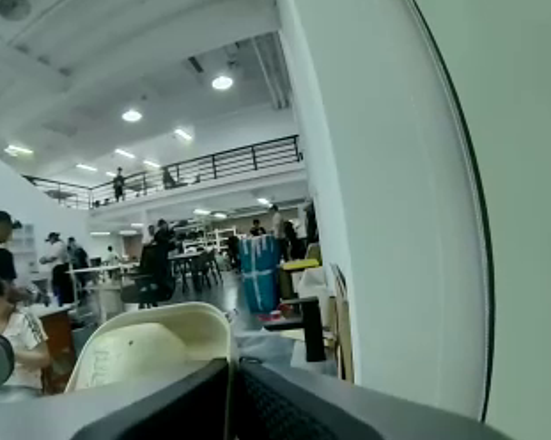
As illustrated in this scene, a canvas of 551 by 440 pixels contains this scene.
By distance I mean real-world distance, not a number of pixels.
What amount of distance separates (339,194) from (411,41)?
1.098 feet

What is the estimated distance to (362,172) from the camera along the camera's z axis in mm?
445

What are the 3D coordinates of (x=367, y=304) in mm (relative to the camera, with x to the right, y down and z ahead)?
(157, 141, 435)

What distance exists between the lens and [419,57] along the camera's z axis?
1.429 ft

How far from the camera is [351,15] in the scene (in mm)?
456

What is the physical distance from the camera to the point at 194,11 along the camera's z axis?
1710 mm

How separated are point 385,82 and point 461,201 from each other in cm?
24.5

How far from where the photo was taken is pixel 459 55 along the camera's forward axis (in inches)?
13.95

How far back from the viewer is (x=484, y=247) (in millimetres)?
396

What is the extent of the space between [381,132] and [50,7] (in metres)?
2.259

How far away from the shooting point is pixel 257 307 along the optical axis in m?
3.025

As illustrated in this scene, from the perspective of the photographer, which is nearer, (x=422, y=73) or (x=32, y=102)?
(x=422, y=73)

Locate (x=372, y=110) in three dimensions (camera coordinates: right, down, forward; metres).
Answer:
(0.174, -0.190, 0.445)

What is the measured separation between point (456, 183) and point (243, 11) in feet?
6.674

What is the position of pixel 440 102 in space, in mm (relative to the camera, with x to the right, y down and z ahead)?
(300, -209, 428)

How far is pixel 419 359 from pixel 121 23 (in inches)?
100.16

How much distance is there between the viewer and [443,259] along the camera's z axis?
0.418 meters

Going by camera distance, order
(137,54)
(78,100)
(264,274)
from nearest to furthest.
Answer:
(137,54)
(78,100)
(264,274)

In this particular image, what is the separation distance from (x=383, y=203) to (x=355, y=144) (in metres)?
0.110

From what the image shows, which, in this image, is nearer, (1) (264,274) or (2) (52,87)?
(2) (52,87)

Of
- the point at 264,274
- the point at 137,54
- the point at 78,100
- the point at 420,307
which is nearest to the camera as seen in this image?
the point at 420,307

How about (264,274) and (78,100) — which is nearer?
(78,100)

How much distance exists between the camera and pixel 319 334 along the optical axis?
26.92 inches
